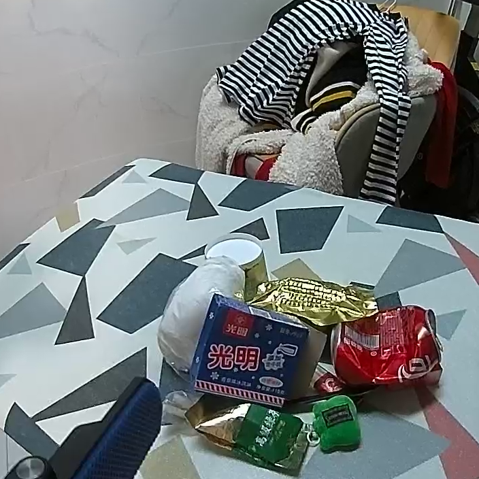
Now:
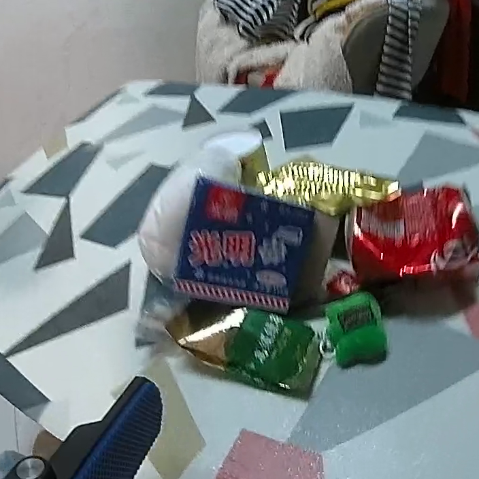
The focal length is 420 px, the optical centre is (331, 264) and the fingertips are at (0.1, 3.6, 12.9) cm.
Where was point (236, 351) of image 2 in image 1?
[241, 436]
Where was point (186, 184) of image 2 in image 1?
[201, 296]
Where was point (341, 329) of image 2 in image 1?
[324, 423]
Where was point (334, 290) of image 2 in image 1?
[320, 388]
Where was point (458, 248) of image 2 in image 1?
[421, 363]
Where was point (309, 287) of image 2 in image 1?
[300, 388]
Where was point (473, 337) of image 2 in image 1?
[431, 430]
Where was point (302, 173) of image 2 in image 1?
[297, 286]
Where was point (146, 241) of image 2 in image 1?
[165, 338]
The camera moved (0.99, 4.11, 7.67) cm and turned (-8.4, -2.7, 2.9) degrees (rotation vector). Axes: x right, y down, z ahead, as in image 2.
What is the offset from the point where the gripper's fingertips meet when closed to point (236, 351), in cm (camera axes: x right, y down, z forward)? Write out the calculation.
Match in image 1: (241, 436)
Lens distortion: too large to triangulate
Estimated depth ≈ 27.5 cm
Right of the camera ≈ -6.4 cm
Down from the camera ≈ 5.8 cm
Offset = (right, down, depth) - fingertips = (-6.4, 5.8, 27.5) - (0.1, 3.6, 12.9) = (-6.5, 2.2, 14.6) cm
Would the fingertips close on that exact spot? no
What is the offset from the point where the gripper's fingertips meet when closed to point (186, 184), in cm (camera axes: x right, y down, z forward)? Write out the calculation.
Match in image 1: (201, 296)
Lens distortion: too large to triangulate
Estimated depth ≈ 31.1 cm
Right of the camera ≈ -11.4 cm
Down from the camera ≈ -6.3 cm
Offset = (right, down, depth) - fingertips = (-11.4, -6.3, 31.1) - (0.1, 3.6, 12.9) = (-11.5, -9.9, 18.2) cm
Would the fingertips close on that exact spot? no
